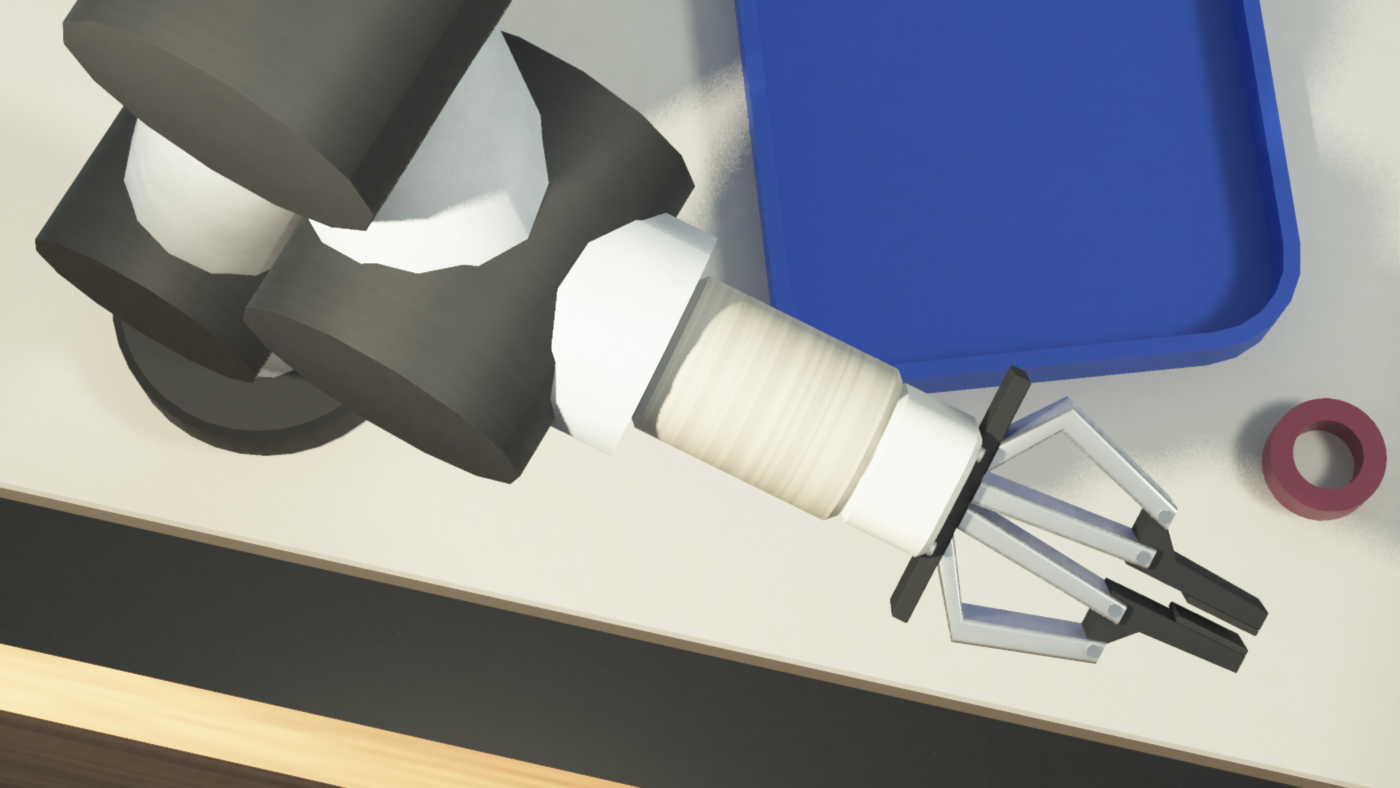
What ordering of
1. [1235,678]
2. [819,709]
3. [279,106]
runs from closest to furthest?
1. [279,106]
2. [1235,678]
3. [819,709]

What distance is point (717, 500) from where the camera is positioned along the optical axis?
4.366ft

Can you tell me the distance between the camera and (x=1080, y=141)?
4.509ft

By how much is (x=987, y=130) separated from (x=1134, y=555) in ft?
1.530

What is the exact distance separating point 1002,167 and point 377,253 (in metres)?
0.539

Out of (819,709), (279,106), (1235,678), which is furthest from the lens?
(819,709)

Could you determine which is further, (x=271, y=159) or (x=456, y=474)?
(x=456, y=474)

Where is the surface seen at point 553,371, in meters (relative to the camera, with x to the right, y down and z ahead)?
(-0.046, -0.007, 0.919)

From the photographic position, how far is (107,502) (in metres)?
1.326

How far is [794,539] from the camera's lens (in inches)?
52.23

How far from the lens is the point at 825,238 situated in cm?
136.0

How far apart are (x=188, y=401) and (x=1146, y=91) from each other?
469 millimetres

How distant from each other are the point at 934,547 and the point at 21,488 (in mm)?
547

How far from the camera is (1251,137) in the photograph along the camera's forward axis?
4.514 ft

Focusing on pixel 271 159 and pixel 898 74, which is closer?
pixel 271 159

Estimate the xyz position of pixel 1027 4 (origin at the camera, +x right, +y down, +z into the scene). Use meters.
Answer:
(0.156, -0.185, 1.392)

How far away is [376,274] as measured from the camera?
0.896 metres

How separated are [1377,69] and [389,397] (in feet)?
2.105

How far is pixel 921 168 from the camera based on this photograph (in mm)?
1370

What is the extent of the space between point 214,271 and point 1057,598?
16.61 inches

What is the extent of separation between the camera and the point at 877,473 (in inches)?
36.62

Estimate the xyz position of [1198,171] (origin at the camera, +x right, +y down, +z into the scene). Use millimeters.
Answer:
(234, -104, 1372)
